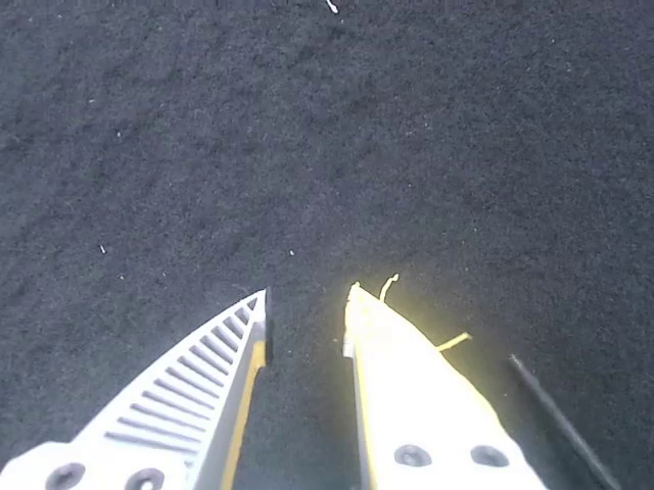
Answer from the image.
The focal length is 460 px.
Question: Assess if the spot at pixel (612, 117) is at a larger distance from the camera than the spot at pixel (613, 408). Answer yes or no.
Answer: Yes.

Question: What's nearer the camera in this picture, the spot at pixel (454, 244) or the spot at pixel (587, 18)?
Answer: The spot at pixel (454, 244).

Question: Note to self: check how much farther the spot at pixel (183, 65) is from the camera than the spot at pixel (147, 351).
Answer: 3.8cm.

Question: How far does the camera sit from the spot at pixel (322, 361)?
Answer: 16.1cm.

